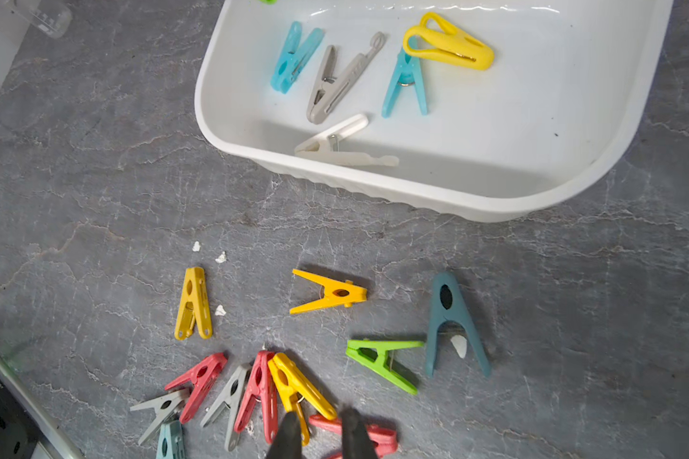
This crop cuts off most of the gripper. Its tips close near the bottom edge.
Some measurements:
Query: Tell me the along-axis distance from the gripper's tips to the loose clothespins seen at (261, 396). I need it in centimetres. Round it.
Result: Looks like 9 cm.
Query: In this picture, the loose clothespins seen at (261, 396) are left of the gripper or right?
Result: left
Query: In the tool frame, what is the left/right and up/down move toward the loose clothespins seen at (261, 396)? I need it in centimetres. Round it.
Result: Go 4 cm to the left and 10 cm down.
